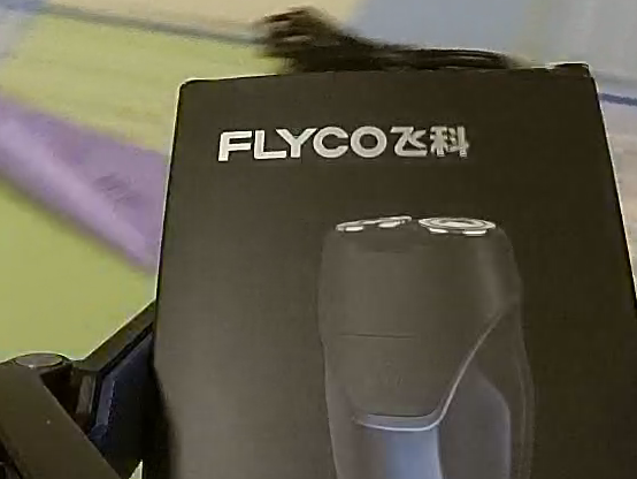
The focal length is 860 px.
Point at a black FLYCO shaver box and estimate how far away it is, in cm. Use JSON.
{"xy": [399, 333], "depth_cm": 11.2}
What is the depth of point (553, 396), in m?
0.11
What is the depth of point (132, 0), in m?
0.35
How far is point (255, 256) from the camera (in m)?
0.12
